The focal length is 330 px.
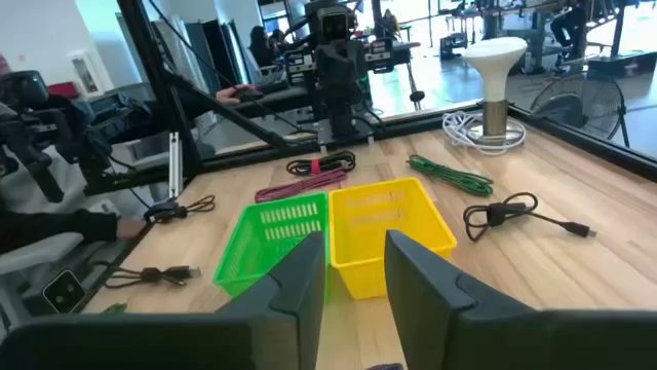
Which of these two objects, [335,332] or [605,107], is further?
[605,107]

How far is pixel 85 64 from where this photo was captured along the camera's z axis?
482.6 centimetres

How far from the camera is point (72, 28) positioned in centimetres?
467.0

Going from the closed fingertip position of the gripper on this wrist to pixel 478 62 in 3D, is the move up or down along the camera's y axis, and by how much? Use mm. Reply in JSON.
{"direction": "up", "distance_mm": 223}

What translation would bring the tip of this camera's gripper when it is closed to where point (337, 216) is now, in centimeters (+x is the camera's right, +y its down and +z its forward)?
(0.3, 1.6, 28.9)

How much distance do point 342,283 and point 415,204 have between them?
0.140m

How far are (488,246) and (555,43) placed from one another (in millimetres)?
4888

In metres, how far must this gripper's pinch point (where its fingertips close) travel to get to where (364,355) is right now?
0.206

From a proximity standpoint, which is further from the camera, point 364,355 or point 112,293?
point 112,293

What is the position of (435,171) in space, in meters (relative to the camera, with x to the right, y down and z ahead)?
(0.176, -0.026, 0.533)

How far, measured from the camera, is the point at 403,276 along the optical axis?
8.7cm

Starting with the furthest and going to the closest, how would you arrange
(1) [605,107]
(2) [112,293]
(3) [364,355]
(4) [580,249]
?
(1) [605,107] → (2) [112,293] → (4) [580,249] → (3) [364,355]

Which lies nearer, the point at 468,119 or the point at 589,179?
the point at 589,179

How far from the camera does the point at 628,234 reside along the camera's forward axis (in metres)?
0.338

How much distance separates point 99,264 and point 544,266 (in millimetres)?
549

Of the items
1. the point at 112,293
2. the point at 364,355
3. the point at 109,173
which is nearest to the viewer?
the point at 364,355

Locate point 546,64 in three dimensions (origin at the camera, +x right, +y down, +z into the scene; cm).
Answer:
(278.3, -155.4, 415.7)

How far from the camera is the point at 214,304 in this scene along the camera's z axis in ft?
1.194

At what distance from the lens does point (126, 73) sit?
5.123m

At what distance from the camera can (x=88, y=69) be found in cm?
483.8

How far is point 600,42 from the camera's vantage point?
3.703 meters

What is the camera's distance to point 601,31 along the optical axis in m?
3.711

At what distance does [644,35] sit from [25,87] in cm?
551.5

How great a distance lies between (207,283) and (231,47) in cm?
604.9

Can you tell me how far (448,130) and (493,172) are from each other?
0.564ft

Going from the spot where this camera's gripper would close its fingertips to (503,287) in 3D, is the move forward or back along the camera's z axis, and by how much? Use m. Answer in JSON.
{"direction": "forward", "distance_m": 0.201}

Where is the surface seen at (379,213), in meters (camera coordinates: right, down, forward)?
(0.069, 0.033, 0.431)
